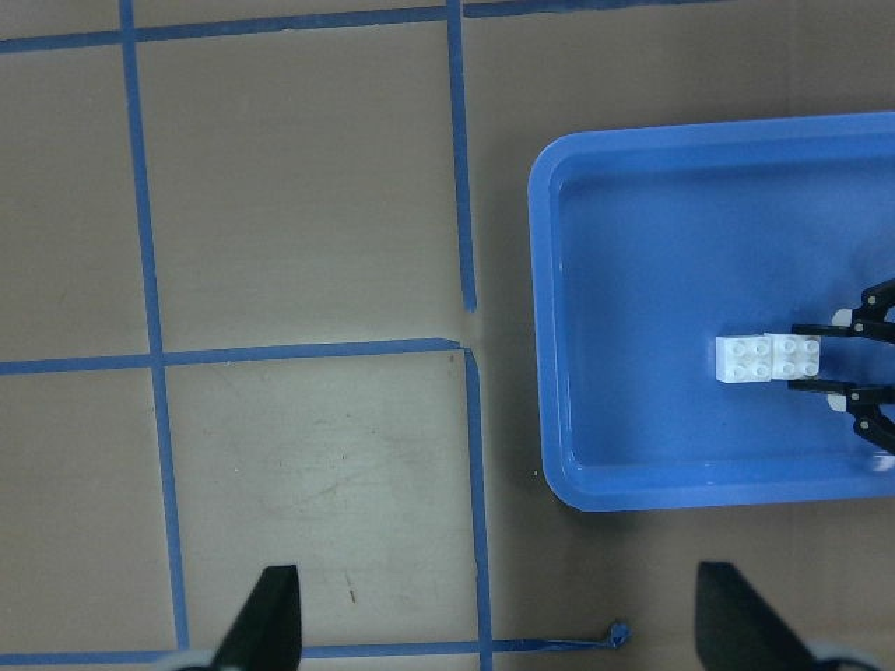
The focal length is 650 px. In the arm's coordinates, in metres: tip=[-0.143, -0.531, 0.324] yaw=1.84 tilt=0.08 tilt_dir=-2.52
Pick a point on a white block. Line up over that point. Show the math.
White block: pixel (744, 357)
Where the gripper would land: (483, 395)
Offset right in the picture ≈ 0.187 m
Offset up in the picture ≈ 0.027 m
Picture right, in the arm's axes = (cos(yaw), sin(yaw)) = (cos(1.84), sin(1.84)) = (-0.266, 0.964)
Picture up, in the arm's axes = (-sin(yaw), cos(yaw)) = (-0.964, -0.266)
Move = offset right * picture right + offset up * picture up = 0.187 * (-0.266, 0.964) + 0.027 * (-0.964, -0.266) = (-0.076, 0.173) m
New position = tip + move = (-0.143, -0.531) + (-0.076, 0.173) = (-0.219, -0.358) m
Length of the move = sqrt((-0.076)^2 + 0.173^2) = 0.189 m
Lined up before moving (within 0.02 m)? 0.189 >= 0.02, so no
